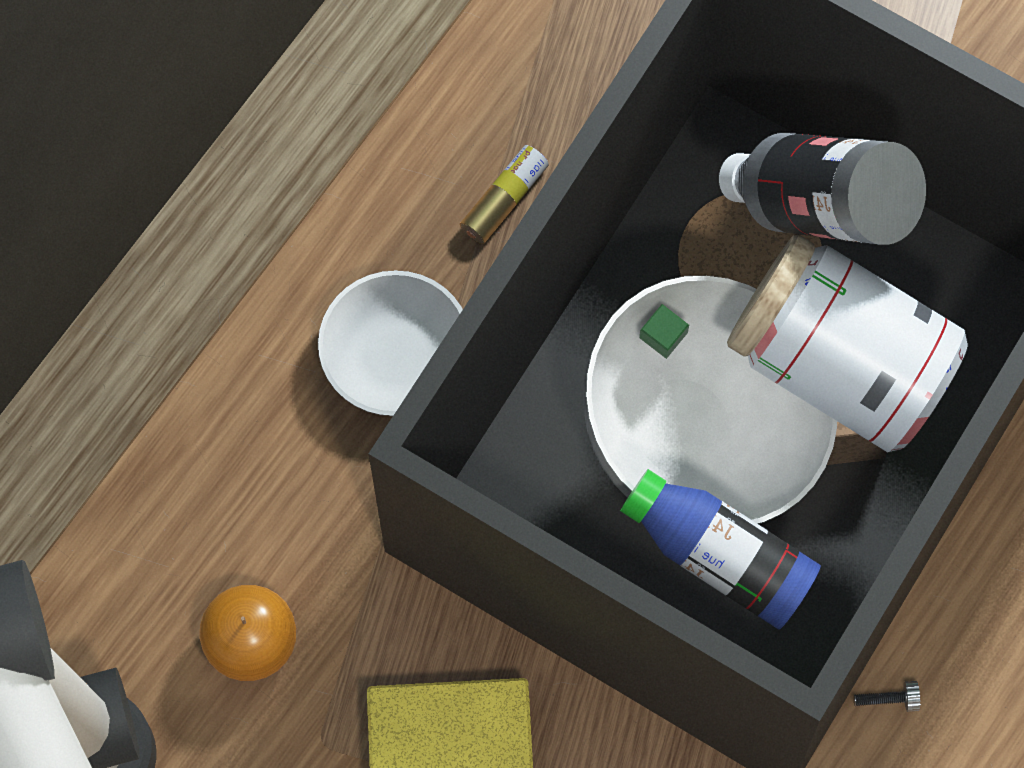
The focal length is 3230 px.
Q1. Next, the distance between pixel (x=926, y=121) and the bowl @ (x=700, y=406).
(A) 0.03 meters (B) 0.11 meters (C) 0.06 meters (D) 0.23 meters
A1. D

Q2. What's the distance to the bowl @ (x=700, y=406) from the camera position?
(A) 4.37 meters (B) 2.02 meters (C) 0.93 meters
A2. B

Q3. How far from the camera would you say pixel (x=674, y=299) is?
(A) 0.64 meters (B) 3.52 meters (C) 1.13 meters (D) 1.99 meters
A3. D

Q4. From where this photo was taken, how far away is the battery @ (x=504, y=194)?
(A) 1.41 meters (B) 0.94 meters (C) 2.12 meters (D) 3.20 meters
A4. C

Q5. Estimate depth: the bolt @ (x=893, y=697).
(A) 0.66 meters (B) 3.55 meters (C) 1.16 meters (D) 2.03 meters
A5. D

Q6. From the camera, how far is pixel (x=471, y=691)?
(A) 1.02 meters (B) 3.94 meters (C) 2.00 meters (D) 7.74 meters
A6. C

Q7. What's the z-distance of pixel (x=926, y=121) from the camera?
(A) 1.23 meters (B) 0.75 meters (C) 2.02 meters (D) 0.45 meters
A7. C

